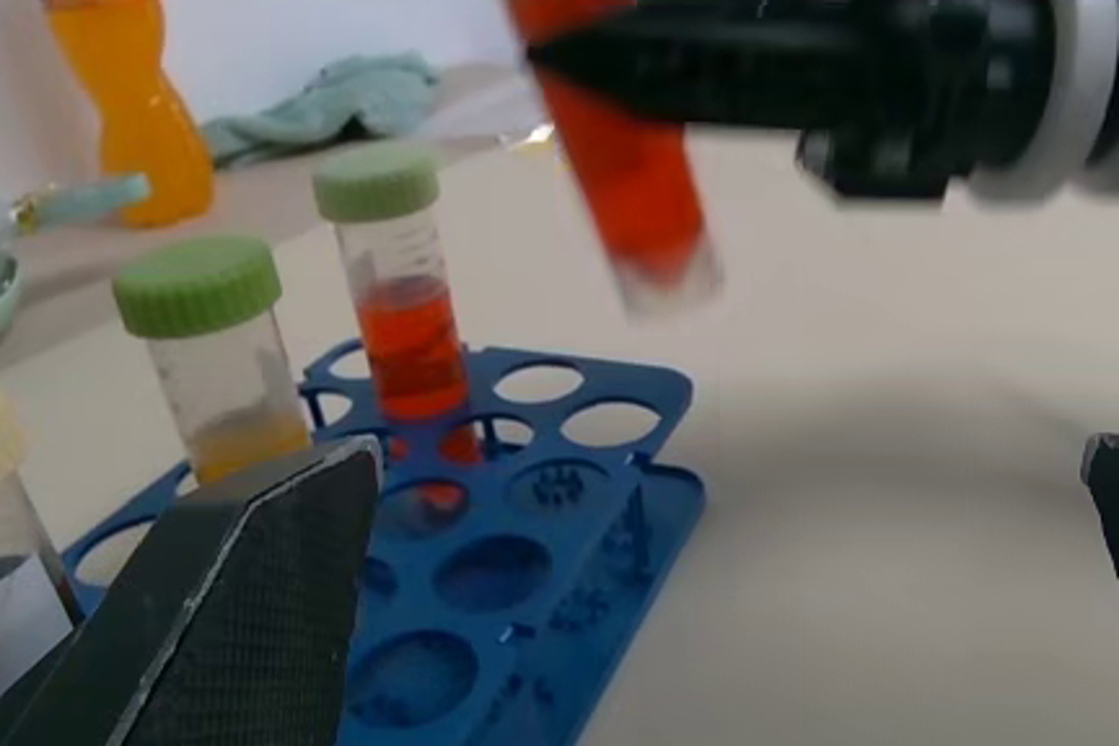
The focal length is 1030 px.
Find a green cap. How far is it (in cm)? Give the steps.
Pixel: (208, 286)
Edges: (121, 309), (273, 265)
Span in the image = sqrt((273 - 121)**2 + (309 - 265)**2) = 158 px
Physical span ~ 3.2 cm
Distance from the camera = focal length * physical span / span in the image = 1030 * 3.2 / 158 = 20.9 cm
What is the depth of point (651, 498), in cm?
32.5
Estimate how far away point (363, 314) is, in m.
0.288
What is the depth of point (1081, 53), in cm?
22.1
